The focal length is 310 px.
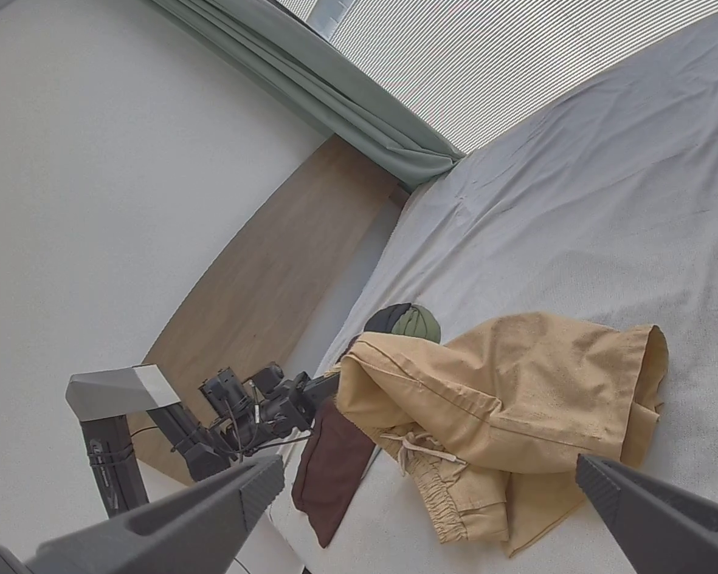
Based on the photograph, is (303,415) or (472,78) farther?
(472,78)

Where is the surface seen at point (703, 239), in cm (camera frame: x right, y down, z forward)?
(38.9, -6.2, 22.4)

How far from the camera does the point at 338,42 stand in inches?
45.94

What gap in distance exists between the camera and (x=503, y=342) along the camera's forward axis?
375mm

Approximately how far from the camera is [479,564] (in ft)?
0.820

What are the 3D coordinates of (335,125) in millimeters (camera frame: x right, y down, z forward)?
(-122, -702, 1316)

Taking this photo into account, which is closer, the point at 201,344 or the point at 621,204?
the point at 621,204

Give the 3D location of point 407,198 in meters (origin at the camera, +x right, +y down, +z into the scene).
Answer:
(0.229, -0.440, 1.519)

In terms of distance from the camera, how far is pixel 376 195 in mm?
1444

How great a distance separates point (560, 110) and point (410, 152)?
655 mm

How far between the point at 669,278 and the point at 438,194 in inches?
38.86

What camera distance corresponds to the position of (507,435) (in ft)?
0.837

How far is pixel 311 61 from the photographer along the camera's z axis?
1159 millimetres

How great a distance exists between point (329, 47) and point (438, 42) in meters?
0.432

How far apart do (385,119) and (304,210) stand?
51.3cm

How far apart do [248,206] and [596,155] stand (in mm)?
1150

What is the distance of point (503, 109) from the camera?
109.1 cm

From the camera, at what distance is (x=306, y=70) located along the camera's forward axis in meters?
1.208

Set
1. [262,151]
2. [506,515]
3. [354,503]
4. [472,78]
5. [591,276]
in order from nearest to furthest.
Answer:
[506,515]
[591,276]
[354,503]
[472,78]
[262,151]

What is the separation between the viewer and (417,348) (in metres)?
0.404

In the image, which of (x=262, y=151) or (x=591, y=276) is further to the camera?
(x=262, y=151)

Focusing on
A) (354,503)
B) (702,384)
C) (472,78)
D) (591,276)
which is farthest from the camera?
(472,78)

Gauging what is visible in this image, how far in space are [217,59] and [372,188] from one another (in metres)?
1.027
